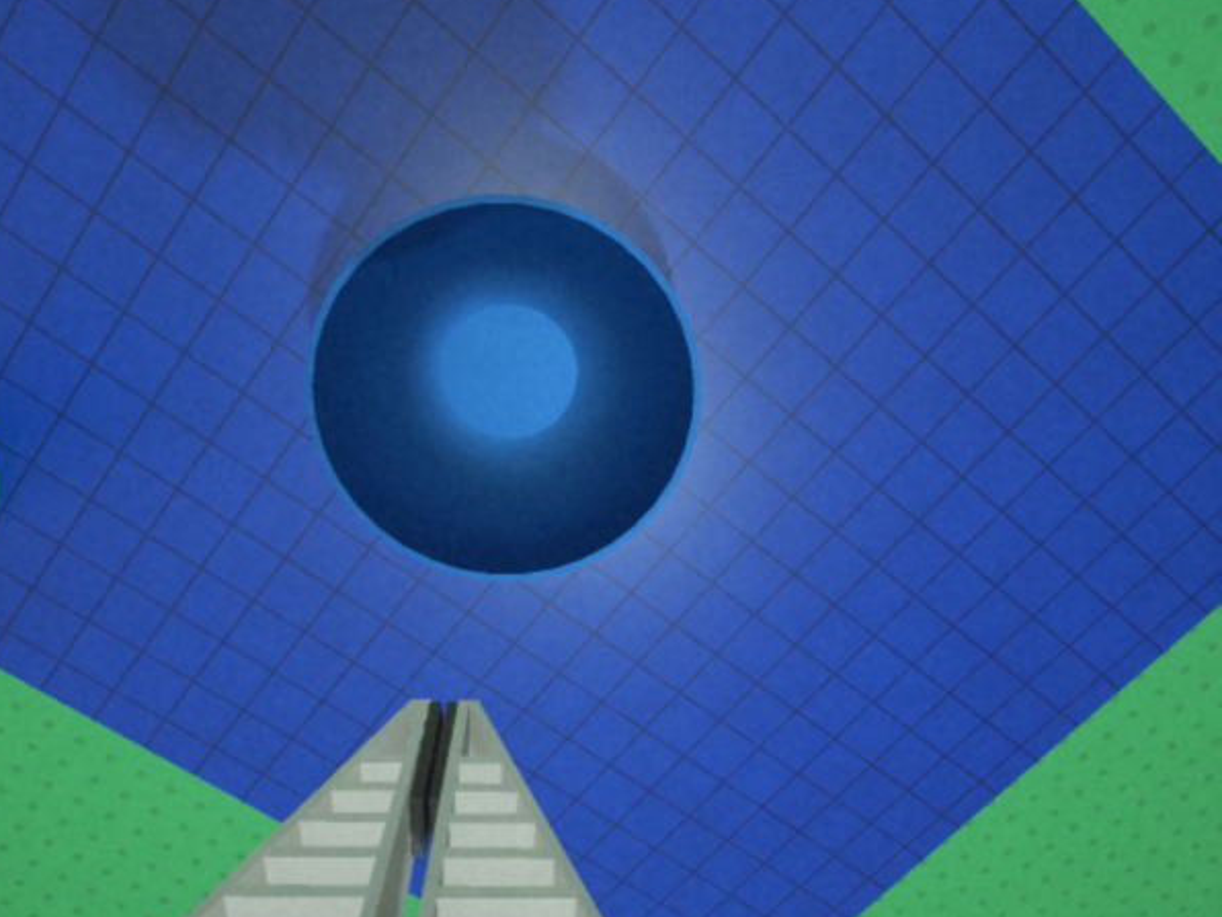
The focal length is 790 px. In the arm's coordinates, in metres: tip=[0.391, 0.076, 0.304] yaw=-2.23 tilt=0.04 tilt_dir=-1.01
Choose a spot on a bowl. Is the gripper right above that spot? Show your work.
Bowl: at (503, 386)
Where the gripper would land: (498, 414)
Gap right in the image ≈ 0.002 m
Gap up in the image ≈ 0.014 m
Image right, in the arm's axes = (cos(yaw), sin(yaw)) = (cos(-2.23), sin(-2.23)) = (-0.612, -0.790)
Image up, in the arm's axes = (-sin(yaw), cos(yaw)) = (0.790, -0.612)
Move = gap right × image right + gap up × image up = 0.002 × (-0.612, -0.790) + 0.014 × (0.790, -0.612) = (0.010, -0.010) m
Goal = tip + move = (0.391, 0.076) + (0.010, -0.010) = (0.401, 0.066) m
Length of the move = √(0.010² + (-0.010)²) = 0.014 m
Lined up (within 0.02 m)? 0.014 < 0.02, so yes
